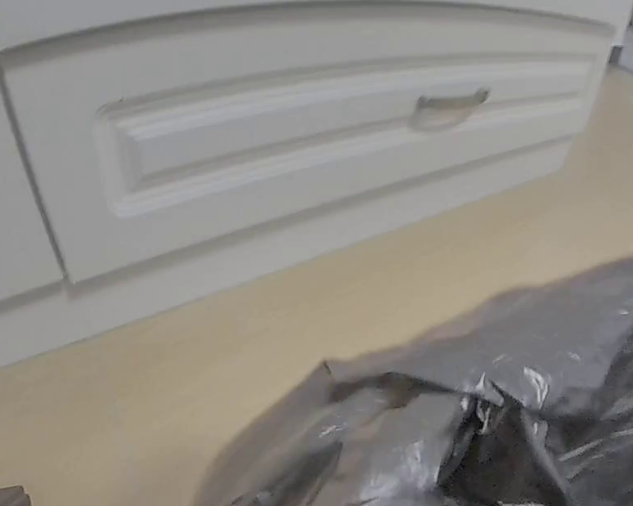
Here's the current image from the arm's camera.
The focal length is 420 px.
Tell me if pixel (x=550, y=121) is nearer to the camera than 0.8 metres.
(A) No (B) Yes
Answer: B
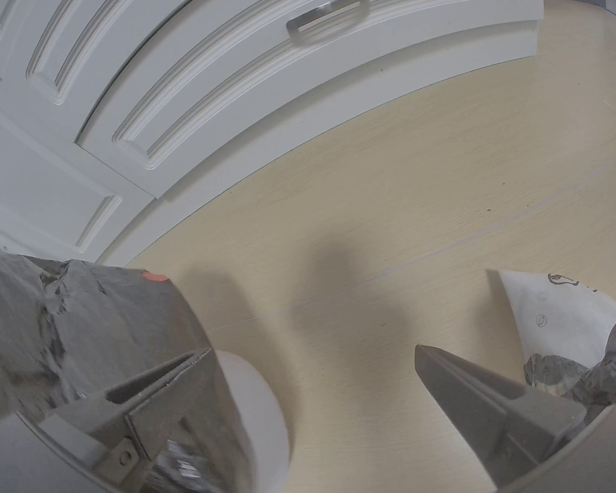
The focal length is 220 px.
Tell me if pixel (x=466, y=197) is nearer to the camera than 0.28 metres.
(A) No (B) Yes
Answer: B
